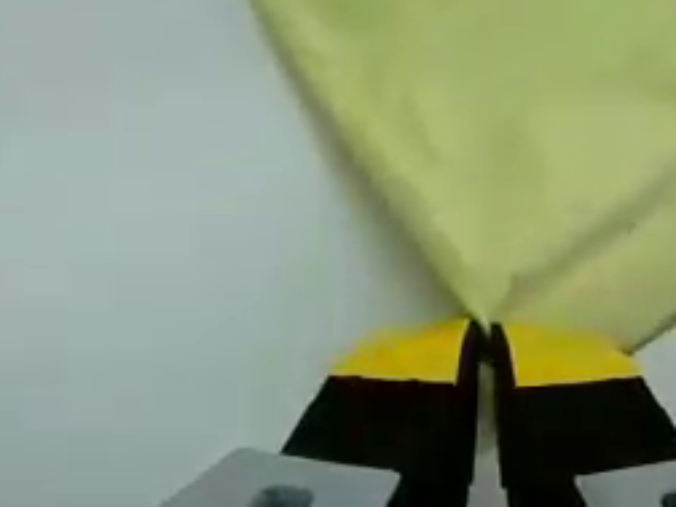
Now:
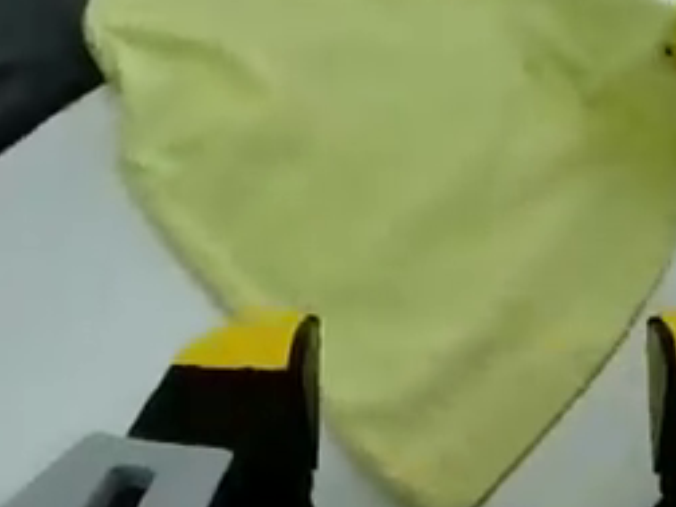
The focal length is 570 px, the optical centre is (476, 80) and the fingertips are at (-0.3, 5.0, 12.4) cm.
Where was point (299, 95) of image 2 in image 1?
out of view
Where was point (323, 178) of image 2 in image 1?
[463, 15]
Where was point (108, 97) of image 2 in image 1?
out of view
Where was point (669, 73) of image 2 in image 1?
out of view
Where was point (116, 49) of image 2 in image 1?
out of view
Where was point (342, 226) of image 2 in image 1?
[479, 72]
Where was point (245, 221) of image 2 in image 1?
[371, 34]
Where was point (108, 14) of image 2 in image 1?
out of view
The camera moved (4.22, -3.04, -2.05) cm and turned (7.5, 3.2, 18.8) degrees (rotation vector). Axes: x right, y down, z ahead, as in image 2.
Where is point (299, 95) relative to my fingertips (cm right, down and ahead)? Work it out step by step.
Match in image 1: out of view, so can't triangulate
Estimated depth ≈ 24.4 cm
Right of the camera ≈ -7.9 cm
Down from the camera ≈ 0.7 cm
Offset = (right, down, depth) − fingertips = (-7.9, 0.7, 24.4) − (-0.3, 5.0, 12.4) = (-7.6, -4.3, 12.0) cm
Between the fingers? no
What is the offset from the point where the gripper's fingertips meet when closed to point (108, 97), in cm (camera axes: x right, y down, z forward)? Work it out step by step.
Match in image 1: out of view, so can't triangulate
Estimated depth ≈ 22.0 cm
Right of the camera ≈ -16.8 cm
Down from the camera ≈ 0.8 cm
Offset = (right, down, depth) − fingertips = (-16.8, 0.8, 22.0) − (-0.3, 5.0, 12.4) = (-16.5, -4.2, 9.6) cm
Between the fingers? no
